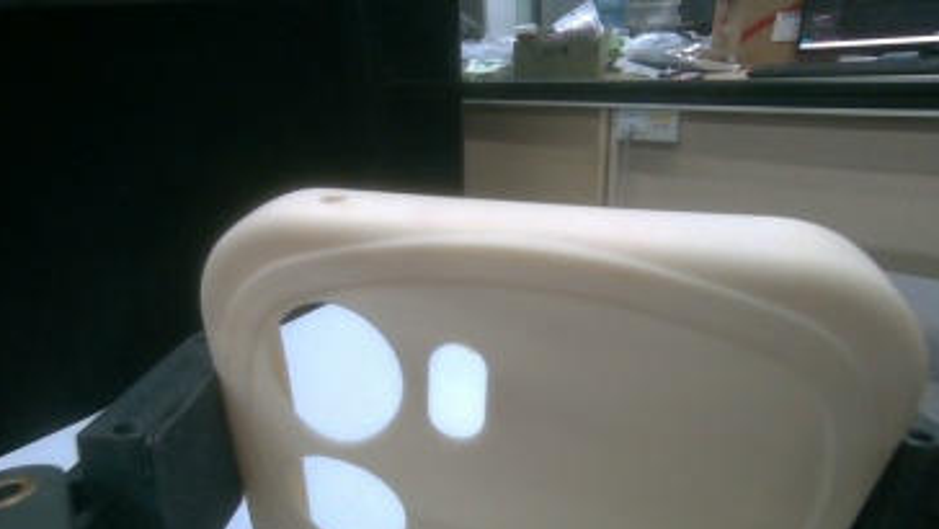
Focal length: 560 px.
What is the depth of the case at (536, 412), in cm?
6.9
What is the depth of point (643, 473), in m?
0.068
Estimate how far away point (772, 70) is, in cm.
140.7
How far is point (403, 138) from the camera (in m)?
1.469
